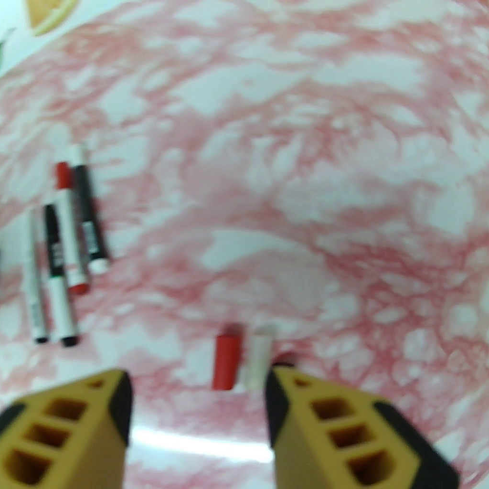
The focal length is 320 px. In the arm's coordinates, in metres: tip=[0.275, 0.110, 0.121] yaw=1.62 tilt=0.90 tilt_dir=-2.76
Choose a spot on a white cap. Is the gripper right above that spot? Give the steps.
White cap: pixel (260, 355)
Where the gripper would land: (270, 363)
Gap right in the image ~ -0.006 m
Gap up in the image ~ 0.005 m
Image right, in the arm's axes = (cos(yaw), sin(yaw)) = (cos(1.62), sin(1.62)) = (-0.049, 0.999)
Image up, in the arm's axes = (-sin(yaw), cos(yaw)) = (-0.999, -0.049)
Move = gap right * image right + gap up * image up = -0.006 * (-0.049, 0.999) + 0.005 * (-0.999, -0.049) = (-0.005, -0.006) m
New position = tip + move = (0.275, 0.110) + (-0.005, -0.006) = (0.270, 0.104) m
Length of the move = sqrt((-0.005)**2 + (-0.006)**2) = 0.008 m
Lined up (within 0.02 m)? 0.008 < 0.02, so yes
